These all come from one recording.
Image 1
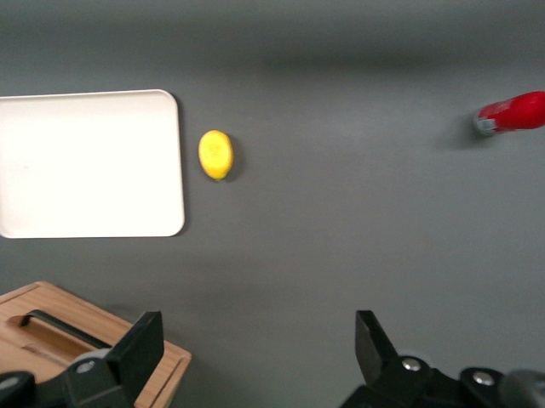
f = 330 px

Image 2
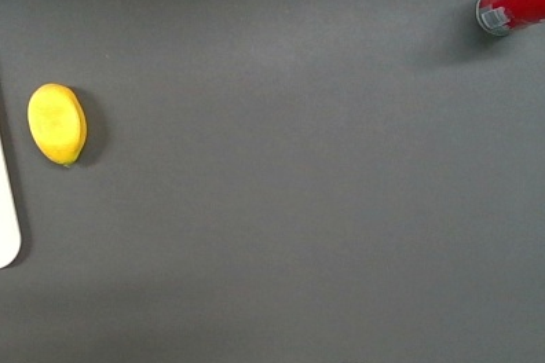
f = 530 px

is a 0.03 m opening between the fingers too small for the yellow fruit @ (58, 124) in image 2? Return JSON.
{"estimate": true}
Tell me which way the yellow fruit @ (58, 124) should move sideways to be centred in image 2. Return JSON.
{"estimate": "right"}
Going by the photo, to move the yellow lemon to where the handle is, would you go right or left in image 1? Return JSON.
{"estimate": "left"}
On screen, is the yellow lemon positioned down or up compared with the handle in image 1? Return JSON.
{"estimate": "up"}
